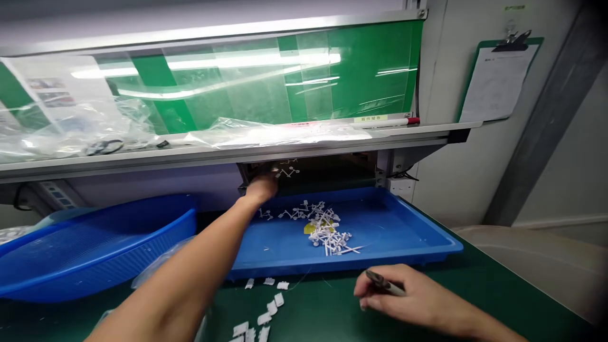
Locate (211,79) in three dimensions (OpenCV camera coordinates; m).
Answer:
(-0.281, -0.346, 0.430)

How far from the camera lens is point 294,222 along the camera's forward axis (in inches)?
21.14

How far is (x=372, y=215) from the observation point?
1.834 feet

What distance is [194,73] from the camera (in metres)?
0.42

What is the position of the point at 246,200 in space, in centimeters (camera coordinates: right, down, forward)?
(-13.8, 8.6, 32.9)

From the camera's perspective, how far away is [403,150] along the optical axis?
21.67 inches

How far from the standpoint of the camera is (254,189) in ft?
1.23

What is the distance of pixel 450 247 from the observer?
314 mm

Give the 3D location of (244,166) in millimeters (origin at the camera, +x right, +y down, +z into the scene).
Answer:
(-285, -22, 656)

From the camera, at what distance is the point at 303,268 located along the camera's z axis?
0.32 m

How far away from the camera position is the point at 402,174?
61.0 centimetres

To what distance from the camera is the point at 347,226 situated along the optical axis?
1.609 ft
